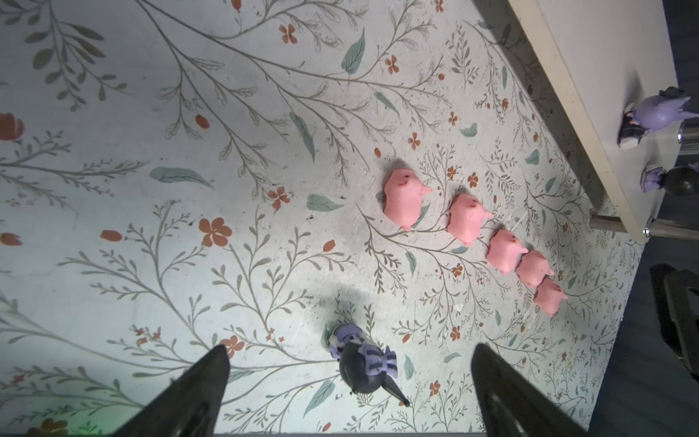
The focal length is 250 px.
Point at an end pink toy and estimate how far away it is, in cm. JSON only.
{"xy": [404, 188], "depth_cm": 19.7}
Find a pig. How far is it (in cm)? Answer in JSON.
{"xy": [506, 248], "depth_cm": 28.2}
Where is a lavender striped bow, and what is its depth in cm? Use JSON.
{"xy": [382, 361], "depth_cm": 17.2}
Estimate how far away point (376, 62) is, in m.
0.20
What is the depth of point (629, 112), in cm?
27.4
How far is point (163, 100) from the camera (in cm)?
14.0
